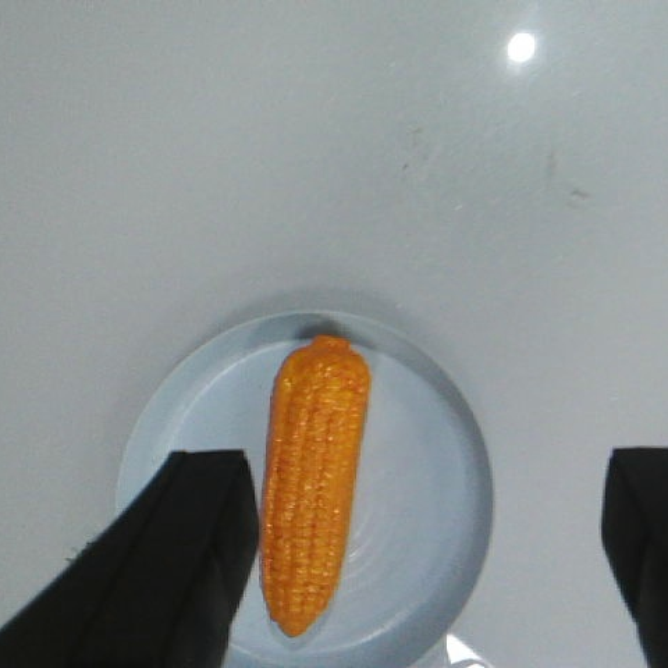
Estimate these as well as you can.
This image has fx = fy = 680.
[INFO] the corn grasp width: 41 mm
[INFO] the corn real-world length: 138 mm
